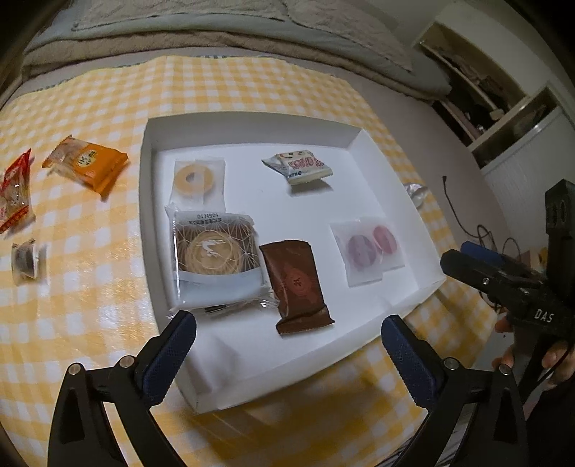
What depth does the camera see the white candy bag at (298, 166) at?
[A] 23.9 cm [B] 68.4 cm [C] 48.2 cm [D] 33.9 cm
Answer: [A] 23.9 cm
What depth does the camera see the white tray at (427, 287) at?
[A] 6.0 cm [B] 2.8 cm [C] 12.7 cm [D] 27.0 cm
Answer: [D] 27.0 cm
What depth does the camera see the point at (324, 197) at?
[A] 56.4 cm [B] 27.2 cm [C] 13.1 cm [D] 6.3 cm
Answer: [B] 27.2 cm
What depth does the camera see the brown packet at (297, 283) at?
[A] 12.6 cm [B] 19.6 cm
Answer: [B] 19.6 cm
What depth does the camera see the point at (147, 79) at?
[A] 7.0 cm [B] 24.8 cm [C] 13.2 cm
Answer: [B] 24.8 cm
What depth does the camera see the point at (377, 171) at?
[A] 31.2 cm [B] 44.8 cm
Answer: [A] 31.2 cm
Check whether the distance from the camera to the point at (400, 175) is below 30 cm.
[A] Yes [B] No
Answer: [B] No
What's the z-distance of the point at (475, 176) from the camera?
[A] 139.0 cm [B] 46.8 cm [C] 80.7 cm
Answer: [C] 80.7 cm
